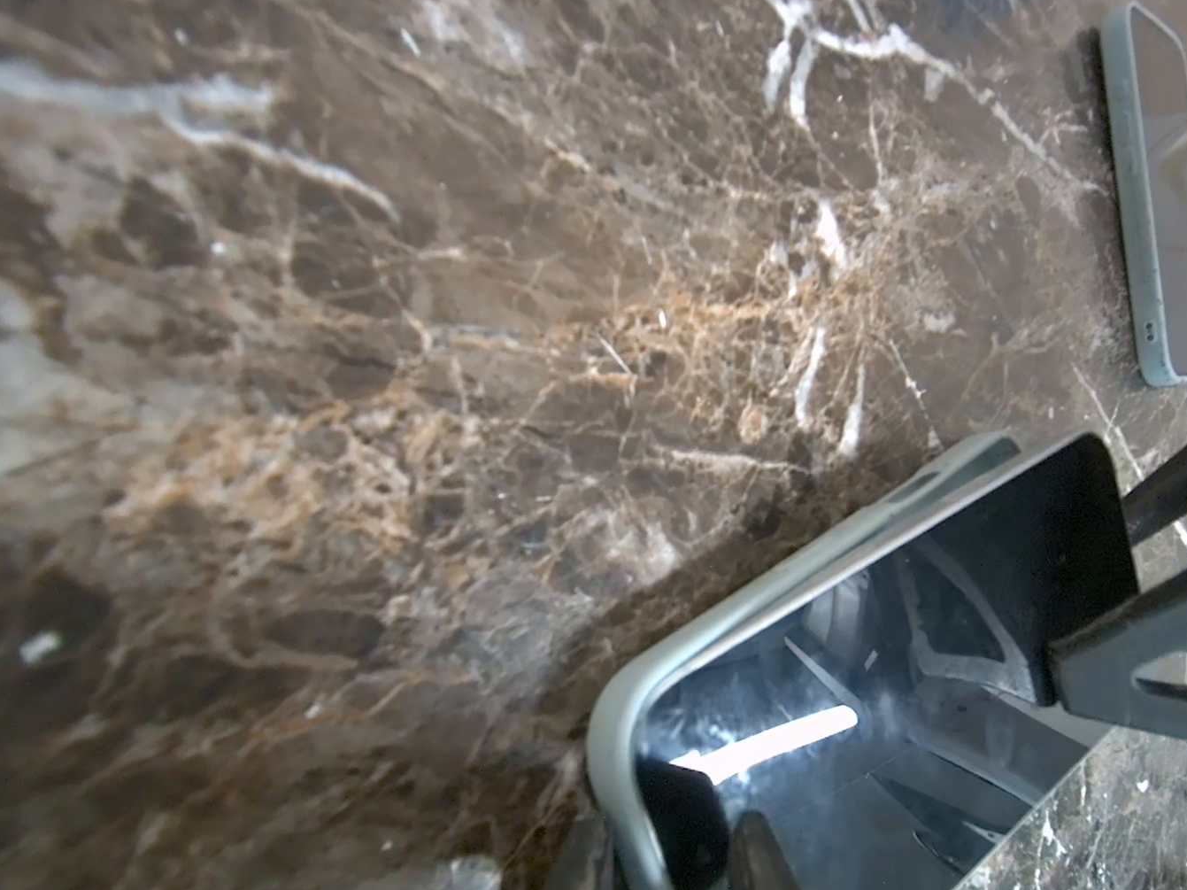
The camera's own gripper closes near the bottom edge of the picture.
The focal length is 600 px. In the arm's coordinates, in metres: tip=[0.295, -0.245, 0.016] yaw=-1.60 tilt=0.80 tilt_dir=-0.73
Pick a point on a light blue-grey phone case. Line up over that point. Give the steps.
Light blue-grey phone case: pixel (1133, 167)
Where the gripper would land: (658, 851)
Gap right in the image ≈ 0.232 m
Gap up in the image ≈ 0.198 m
Image right, in the arm's axes = (cos(yaw), sin(yaw)) = (cos(-1.60), sin(-1.60)) = (-0.029, -1.000)
Image up, in the arm's axes = (-sin(yaw), cos(yaw)) = (1.000, -0.029)
Move = gap right × image right + gap up × image up = 0.232 × (-0.029, -1.000) + 0.198 × (1.000, -0.029) = (0.191, -0.238) m
New position = tip + move = (0.295, -0.245) + (0.191, -0.238) = (0.486, -0.483) m
Length of the move = √(0.191² + (-0.238)²) = 0.305 m
Lined up before moving (within 0.02 m)? 0.305 ≥ 0.02, so no
